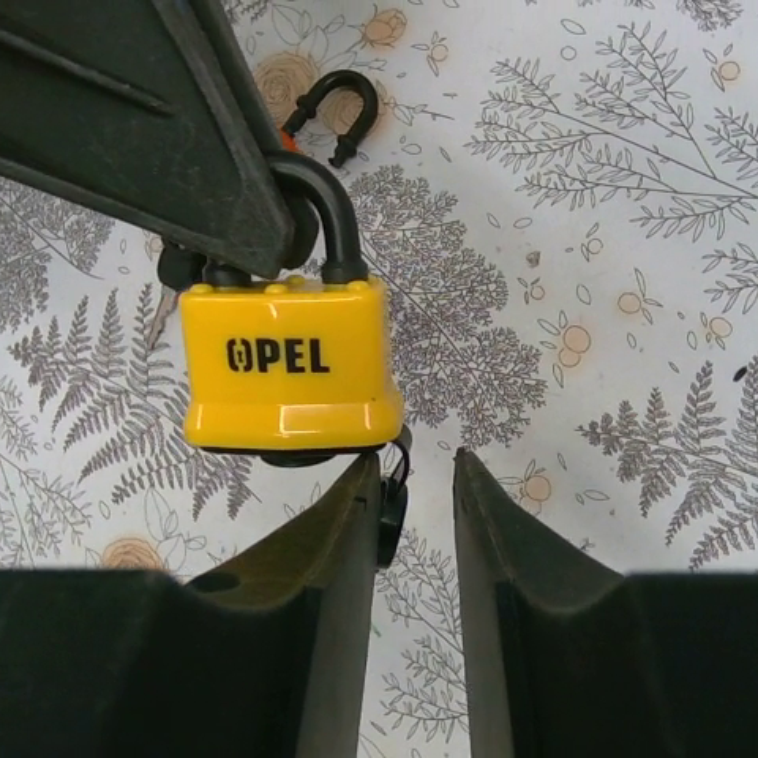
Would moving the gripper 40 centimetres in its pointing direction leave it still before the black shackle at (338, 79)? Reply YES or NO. NO
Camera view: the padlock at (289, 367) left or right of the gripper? I'd say left.
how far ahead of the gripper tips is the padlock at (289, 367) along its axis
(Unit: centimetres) About 0.5 centimetres.
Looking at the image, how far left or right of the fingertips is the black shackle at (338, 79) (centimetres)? Just about 3.6 centimetres to the left.
